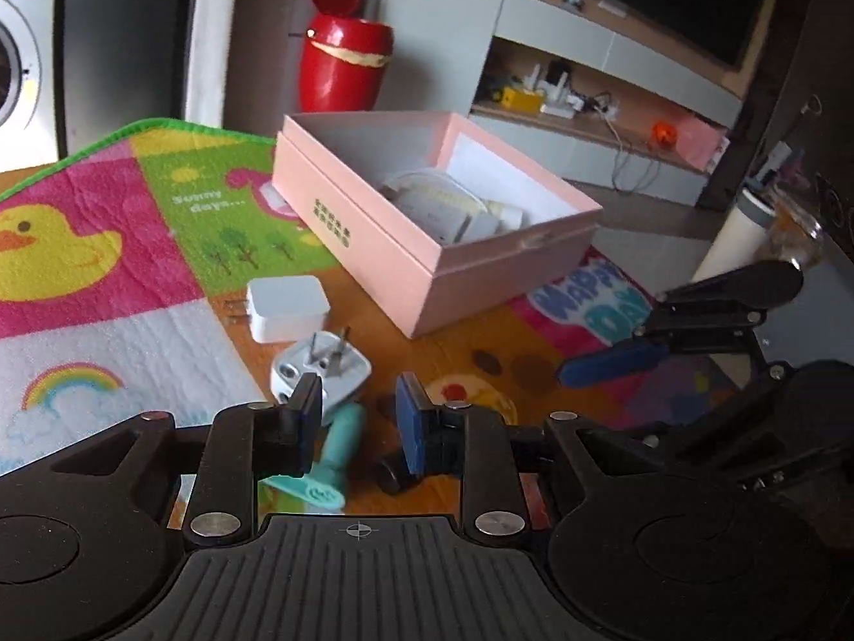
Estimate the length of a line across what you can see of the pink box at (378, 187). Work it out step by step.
Physical size ≈ 23.4 cm
Endpoints: (283, 125), (532, 289)
Apparent size = √((532 - 283)² + (289 - 125)²) = 298 px
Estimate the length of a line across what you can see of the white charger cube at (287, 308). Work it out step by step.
Physical size ≈ 4.7 cm
Endpoints: (247, 312), (329, 305)
Apparent size = √((329 - 247)² + (312 - 305)²) = 82 px
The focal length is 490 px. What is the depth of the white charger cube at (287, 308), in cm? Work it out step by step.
Distance = focal length · physical size / apparent size = 490 · 4.7 / 82 = 28.1 cm
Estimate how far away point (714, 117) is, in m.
2.064
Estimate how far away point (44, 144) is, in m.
1.133
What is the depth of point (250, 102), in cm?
144.7
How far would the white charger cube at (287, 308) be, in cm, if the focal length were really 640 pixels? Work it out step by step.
Distance = focal length · physical size / apparent size = 640 · 4.7 / 82 = 36.7 cm
